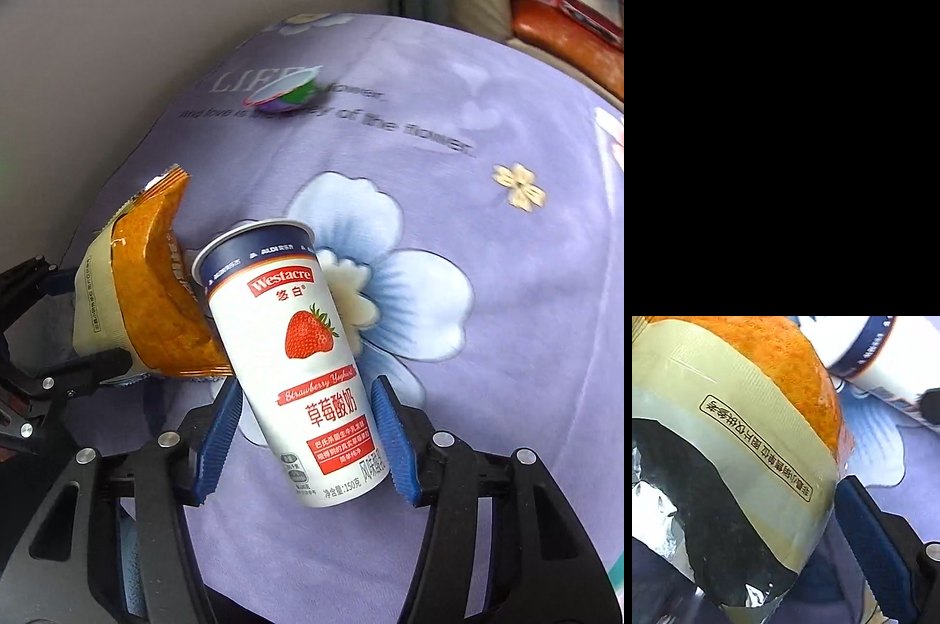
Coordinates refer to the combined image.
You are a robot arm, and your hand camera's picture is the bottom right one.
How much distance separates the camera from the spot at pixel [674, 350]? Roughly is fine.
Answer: Roughly 9 cm
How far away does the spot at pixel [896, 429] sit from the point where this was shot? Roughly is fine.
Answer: Roughly 20 cm
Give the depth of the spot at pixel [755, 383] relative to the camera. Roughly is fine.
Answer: Roughly 10 cm
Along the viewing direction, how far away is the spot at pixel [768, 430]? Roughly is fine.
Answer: Roughly 10 cm
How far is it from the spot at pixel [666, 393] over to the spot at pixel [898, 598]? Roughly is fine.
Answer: Roughly 8 cm
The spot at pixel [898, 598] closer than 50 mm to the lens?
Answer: No
